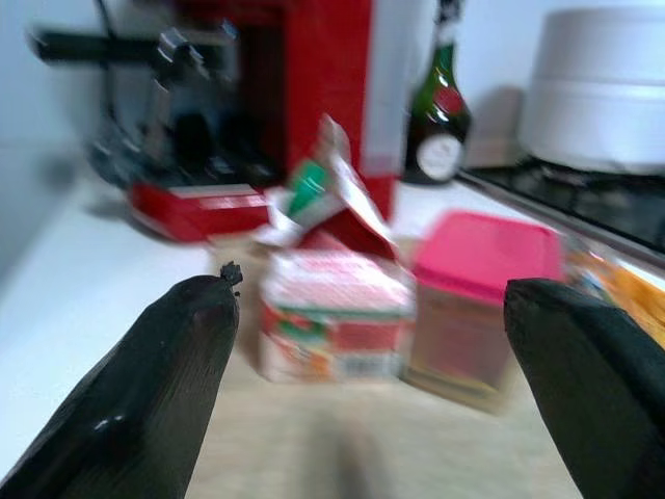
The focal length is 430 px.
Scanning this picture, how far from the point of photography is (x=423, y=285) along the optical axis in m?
0.176

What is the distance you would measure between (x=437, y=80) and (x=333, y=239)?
0.402 m

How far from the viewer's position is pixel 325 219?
0.593ft

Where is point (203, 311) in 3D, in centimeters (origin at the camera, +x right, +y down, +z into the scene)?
(-2.4, 1.0, 7.7)

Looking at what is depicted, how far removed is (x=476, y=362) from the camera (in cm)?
18.0

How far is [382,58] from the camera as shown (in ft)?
1.157

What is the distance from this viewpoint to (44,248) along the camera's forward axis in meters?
0.323

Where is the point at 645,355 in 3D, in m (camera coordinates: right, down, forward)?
(0.046, 0.015, 0.062)

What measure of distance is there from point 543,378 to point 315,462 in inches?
4.38

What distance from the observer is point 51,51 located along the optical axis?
33.8 centimetres

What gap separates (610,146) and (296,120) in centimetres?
35.3

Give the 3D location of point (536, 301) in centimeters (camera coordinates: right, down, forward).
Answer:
(4.1, 1.0, 8.6)

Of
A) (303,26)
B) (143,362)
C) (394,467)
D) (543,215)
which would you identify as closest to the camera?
(143,362)

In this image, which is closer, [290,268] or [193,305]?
[193,305]

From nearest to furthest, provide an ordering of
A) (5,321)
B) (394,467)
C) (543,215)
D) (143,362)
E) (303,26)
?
(143,362)
(394,467)
(5,321)
(303,26)
(543,215)

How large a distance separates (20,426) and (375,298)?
158 millimetres

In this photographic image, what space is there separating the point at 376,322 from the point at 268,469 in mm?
72

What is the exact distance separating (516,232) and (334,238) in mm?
101

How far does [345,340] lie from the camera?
7.33 inches

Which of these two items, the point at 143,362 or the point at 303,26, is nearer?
the point at 143,362

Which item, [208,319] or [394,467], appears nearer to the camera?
[208,319]

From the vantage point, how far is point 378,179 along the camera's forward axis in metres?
0.400

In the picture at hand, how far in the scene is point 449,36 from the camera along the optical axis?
49.7cm
